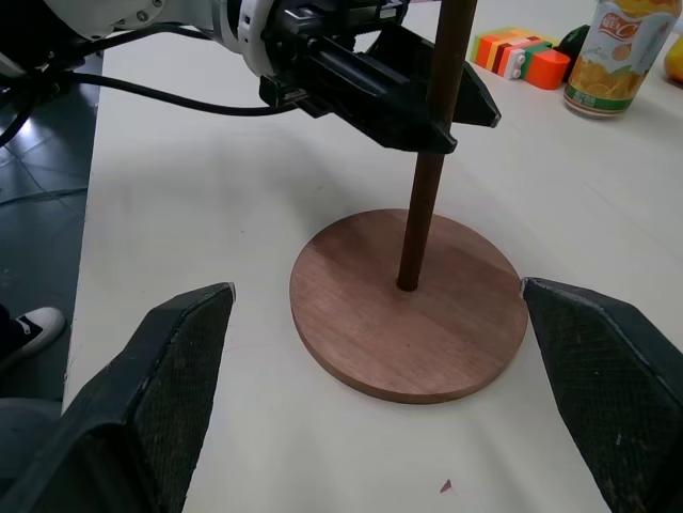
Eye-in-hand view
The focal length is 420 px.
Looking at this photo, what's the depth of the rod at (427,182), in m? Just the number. 0.182
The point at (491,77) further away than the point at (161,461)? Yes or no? yes
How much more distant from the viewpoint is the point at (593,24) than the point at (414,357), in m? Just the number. 0.181
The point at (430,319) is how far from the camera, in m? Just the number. 0.234
